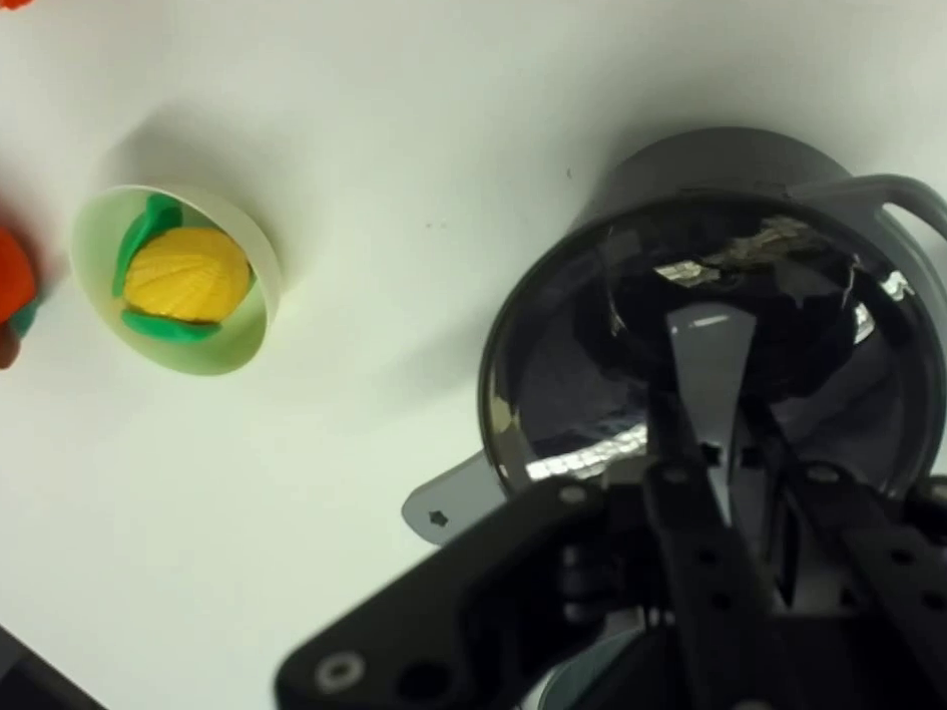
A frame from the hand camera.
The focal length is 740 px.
In distance from the camera, the lid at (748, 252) compared with the small bowl at (208, 357) is closer.
In the photo, the small bowl at (208, 357) appears, relative to the lid, more to the left.
